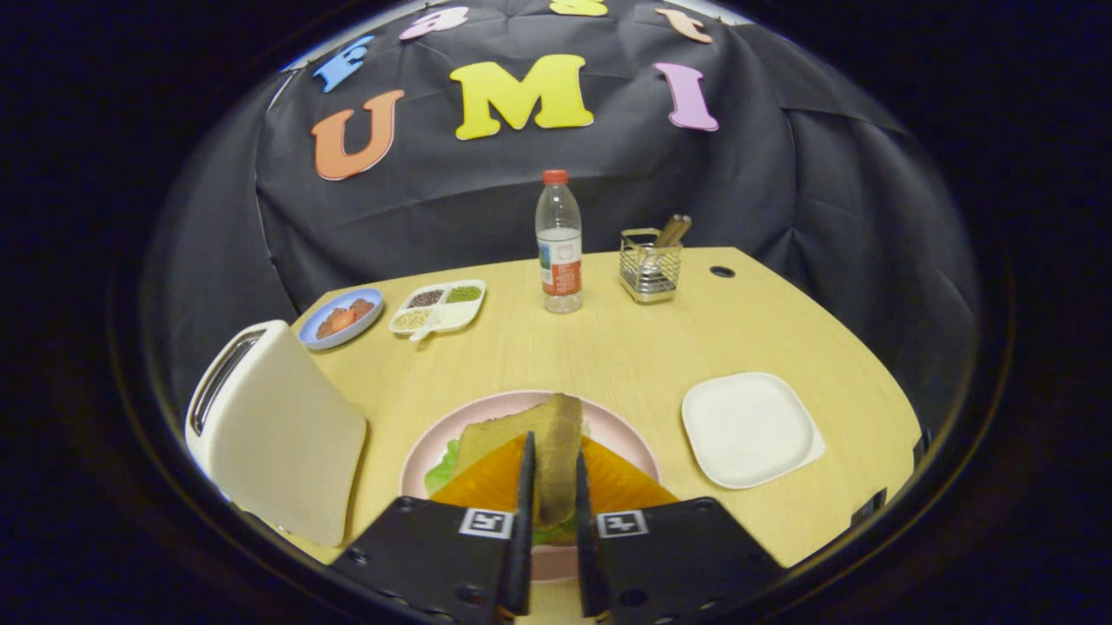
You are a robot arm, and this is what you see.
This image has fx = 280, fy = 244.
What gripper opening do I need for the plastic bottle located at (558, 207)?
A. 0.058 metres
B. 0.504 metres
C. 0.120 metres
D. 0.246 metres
A
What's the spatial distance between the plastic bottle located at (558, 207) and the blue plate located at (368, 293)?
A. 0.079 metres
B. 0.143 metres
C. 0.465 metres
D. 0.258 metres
C
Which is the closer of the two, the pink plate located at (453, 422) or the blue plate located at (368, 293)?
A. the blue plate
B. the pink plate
B
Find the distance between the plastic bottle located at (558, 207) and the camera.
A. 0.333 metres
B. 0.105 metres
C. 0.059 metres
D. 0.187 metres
A
